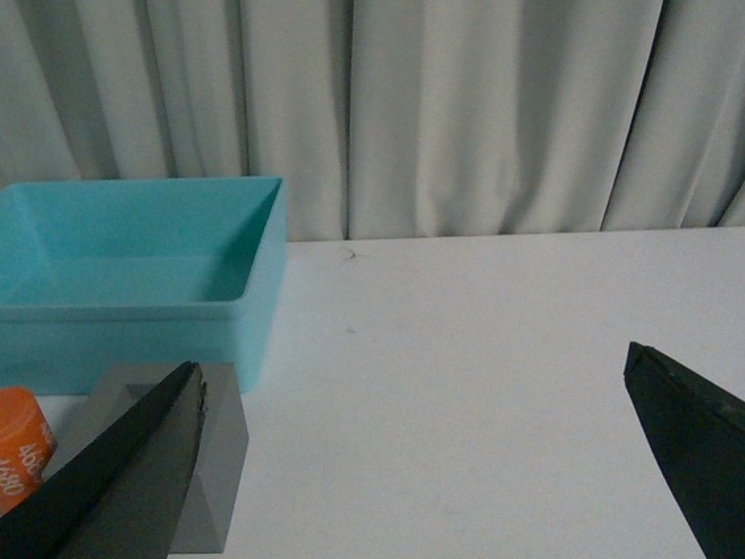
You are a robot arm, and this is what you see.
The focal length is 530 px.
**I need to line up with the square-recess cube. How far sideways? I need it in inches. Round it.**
4 left

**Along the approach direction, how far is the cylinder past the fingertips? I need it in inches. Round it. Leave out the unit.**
6

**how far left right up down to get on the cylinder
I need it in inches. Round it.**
9 left, 8 down

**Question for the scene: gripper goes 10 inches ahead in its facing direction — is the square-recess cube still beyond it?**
no

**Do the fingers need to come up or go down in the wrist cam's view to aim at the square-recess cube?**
down

